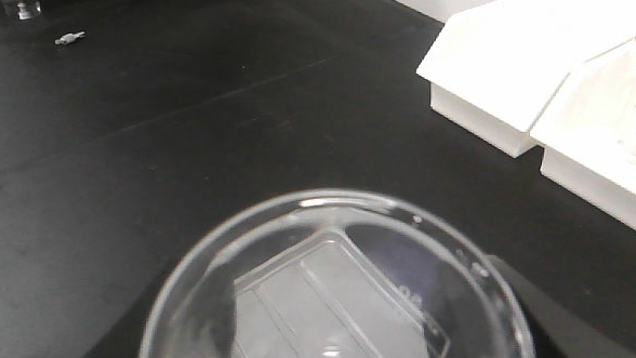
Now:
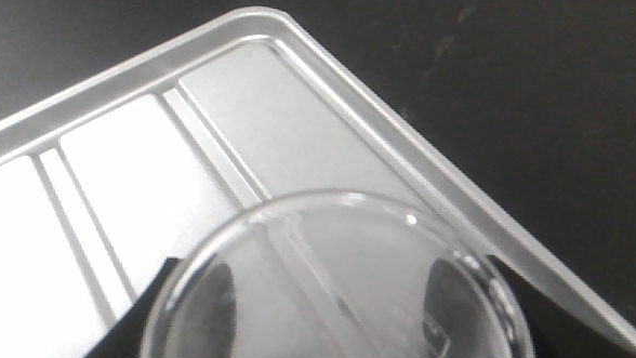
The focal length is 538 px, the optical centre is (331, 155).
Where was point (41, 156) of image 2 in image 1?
[253, 289]
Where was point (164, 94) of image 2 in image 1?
[296, 265]
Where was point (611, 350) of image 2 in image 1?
on the gripper
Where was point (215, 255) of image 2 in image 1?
moved
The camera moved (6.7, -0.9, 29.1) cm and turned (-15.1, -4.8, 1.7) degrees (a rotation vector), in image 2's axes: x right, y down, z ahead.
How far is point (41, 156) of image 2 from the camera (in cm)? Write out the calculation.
In image 1: (253, 289)
Lens distortion: small
With the camera's turn undone = (253, 289) rotated by (15.1, 4.8, -1.7) degrees = (302, 145)
Shift in x = 302 - 41 = 261 px
Pixels from centre = 302 - 331 = -29 px
Depth = (focal length × move right - pixels from centre × move ahead) / shift = (538 × 6.7 - (-29) × 29.1) / 261 = (3604.6 - (-843.9)) / 261 = 4448.5 / 261 = 17.0 cm
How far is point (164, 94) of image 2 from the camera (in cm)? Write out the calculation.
In image 1: (296, 265)
Lens distortion: small
With the camera's turn undone = (296, 265) rotated by (15.1, 4.8, -1.7) degrees = (343, 122)
Shift in x = 343 - 164 = 179 px
Pixels from centre = 343 - 331 = 12 px
Depth = (focal length × move right - pixels from centre × move ahead) / shift = (538 × 6.7 - 12 × 29.1) / 179 = (3604.6 - 349.2) / 179 = 3255.4 / 179 = 18.2 cm
